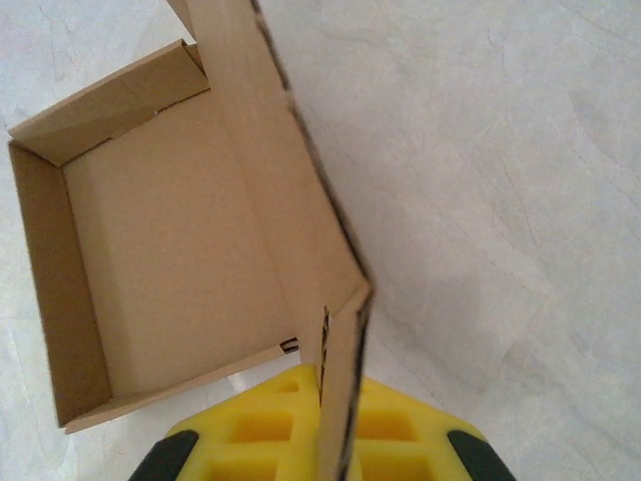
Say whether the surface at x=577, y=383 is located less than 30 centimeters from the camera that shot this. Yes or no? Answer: Yes.
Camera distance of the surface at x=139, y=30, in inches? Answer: From the viewpoint of this photo, the surface at x=139, y=30 is 12.5 inches away.
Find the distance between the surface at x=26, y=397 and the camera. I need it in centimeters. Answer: From the lens, the surface at x=26, y=397 is about 30.6 centimeters away.
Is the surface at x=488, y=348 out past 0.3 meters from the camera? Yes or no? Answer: No.
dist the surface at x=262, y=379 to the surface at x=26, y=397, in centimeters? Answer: As the crow flies, the surface at x=262, y=379 to the surface at x=26, y=397 is 20.6 centimeters.
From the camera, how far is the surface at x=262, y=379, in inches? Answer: The camera is separated from the surface at x=262, y=379 by 9.7 inches.
